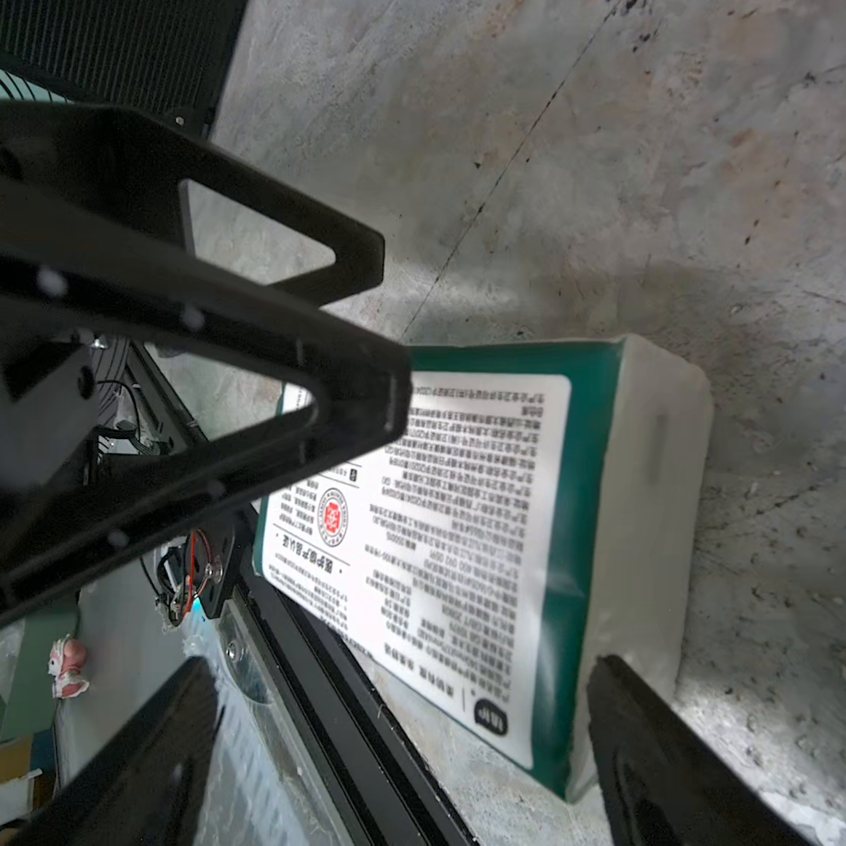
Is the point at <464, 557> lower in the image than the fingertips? no
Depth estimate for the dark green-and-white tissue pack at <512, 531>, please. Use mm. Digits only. 116
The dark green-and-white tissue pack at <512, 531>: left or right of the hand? right
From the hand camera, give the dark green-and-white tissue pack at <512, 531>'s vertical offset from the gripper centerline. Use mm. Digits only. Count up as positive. +11
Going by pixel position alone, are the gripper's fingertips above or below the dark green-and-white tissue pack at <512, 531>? below
